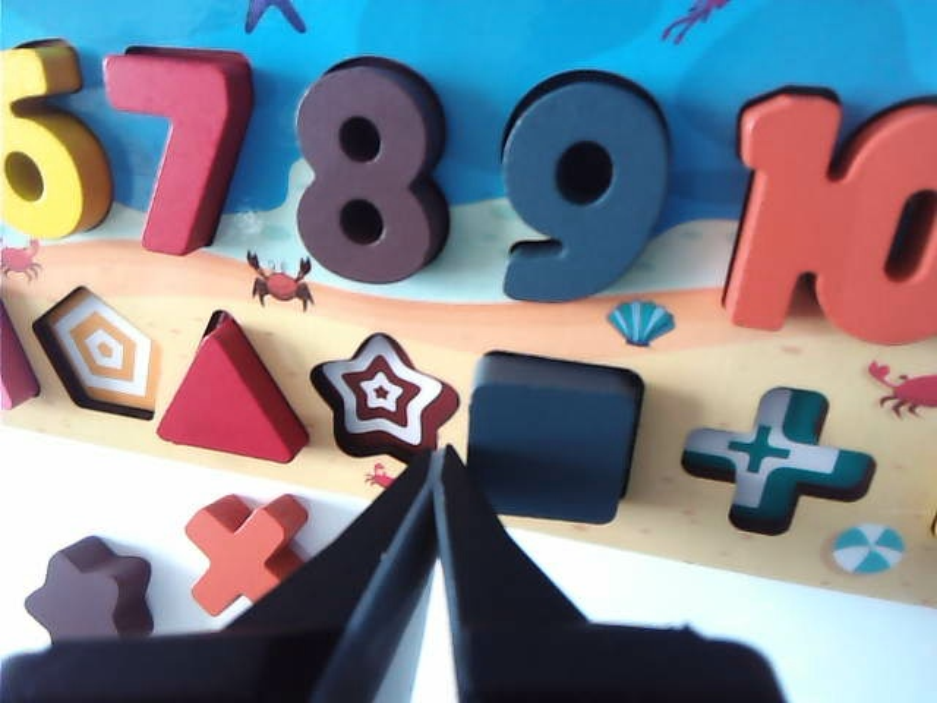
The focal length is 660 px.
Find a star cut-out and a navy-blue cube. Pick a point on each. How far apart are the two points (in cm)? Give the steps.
Star cut-out: pixel (398, 425), depth ≈ 17.5 cm
Navy-blue cube: pixel (551, 421), depth ≈ 14.9 cm
Difference in the image plane ≈ 3.7 cm
Depth difference = 17.5 - 14.9 = 2.6 cm
Straight-line distance = √(difference in the image plane² + depth difference²) = √(3.7² + 2.6²) = 4.5 cm
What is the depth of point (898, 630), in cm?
16.5
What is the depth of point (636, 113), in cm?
12.0
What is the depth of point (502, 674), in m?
0.043
